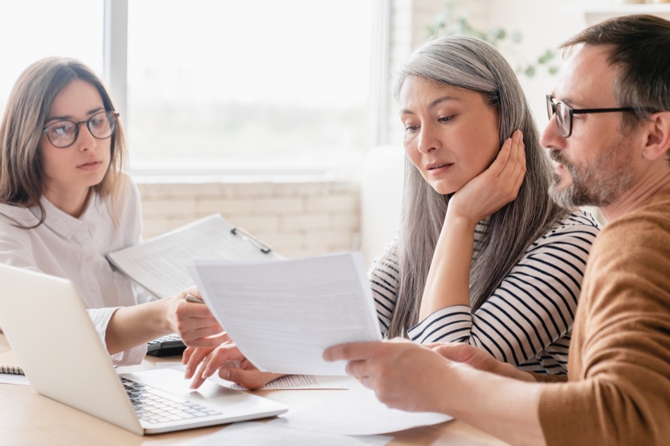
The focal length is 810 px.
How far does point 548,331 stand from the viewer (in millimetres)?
1530

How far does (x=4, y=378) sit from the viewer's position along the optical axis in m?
1.55

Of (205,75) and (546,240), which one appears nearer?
(546,240)

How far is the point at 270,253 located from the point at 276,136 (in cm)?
210

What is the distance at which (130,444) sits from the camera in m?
1.18

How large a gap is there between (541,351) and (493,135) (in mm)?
463

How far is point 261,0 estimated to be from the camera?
4.18m

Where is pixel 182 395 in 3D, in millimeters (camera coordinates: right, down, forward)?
(-267, 302, 1417)

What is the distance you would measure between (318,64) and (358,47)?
0.29 m

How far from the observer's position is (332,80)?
450cm

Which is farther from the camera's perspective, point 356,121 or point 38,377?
point 356,121

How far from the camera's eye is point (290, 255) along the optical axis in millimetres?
4237

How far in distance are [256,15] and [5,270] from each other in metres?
3.09

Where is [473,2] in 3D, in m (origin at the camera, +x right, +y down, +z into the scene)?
(0.80, -1.28, 4.70)

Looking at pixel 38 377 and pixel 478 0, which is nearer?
pixel 38 377

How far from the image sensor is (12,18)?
11.1 feet

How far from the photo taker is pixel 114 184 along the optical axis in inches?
95.5

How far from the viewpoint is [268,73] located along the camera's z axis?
4.26m

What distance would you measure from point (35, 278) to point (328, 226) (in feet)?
10.2

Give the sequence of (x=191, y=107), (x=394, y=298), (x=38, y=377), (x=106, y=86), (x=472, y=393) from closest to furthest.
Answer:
(x=472, y=393) < (x=38, y=377) < (x=394, y=298) < (x=106, y=86) < (x=191, y=107)

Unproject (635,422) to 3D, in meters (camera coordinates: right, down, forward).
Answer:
(0.37, 0.25, 1.01)

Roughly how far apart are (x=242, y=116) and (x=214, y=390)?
290 cm

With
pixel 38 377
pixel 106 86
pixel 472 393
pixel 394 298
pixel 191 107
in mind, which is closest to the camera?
pixel 472 393
